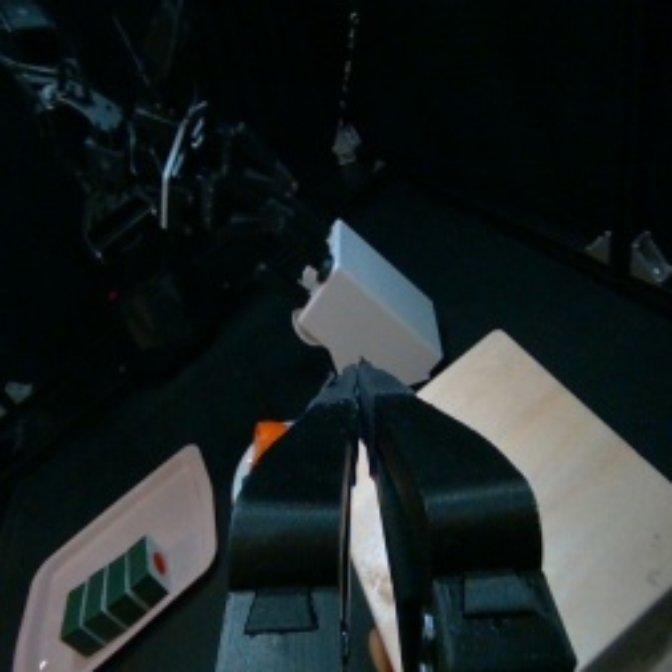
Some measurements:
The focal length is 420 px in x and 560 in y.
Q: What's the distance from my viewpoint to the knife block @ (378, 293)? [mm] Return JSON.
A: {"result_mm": 328}
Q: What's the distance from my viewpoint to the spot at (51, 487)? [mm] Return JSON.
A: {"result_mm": 511}
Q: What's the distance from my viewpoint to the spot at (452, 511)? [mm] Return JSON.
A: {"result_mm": 73}
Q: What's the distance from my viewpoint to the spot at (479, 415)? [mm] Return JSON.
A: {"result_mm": 222}
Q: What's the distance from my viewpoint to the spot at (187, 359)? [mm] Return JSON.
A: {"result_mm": 549}
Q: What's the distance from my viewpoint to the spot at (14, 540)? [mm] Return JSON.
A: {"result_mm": 478}
